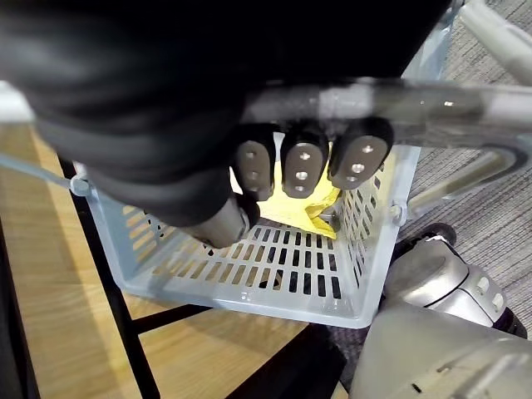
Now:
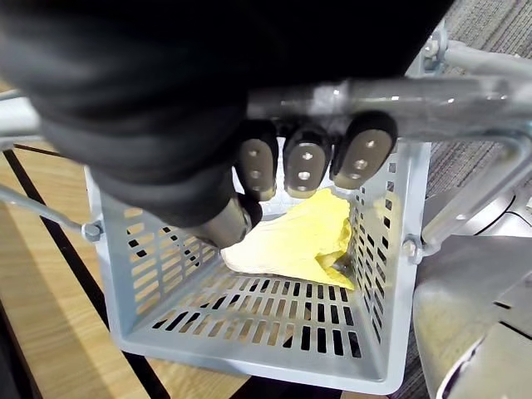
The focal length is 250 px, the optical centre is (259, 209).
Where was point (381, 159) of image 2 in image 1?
on the gripper
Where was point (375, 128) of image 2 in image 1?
on the gripper
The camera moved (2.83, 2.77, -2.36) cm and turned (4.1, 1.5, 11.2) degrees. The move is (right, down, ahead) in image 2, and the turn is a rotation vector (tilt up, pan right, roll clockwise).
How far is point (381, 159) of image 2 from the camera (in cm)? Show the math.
Same point in image 1: it moves with the camera, so can't triangulate
Depth ~ 7.7 cm
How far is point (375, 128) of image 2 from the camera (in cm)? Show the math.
Same point in image 1: it moves with the camera, so can't triangulate
Depth ~ 6.8 cm
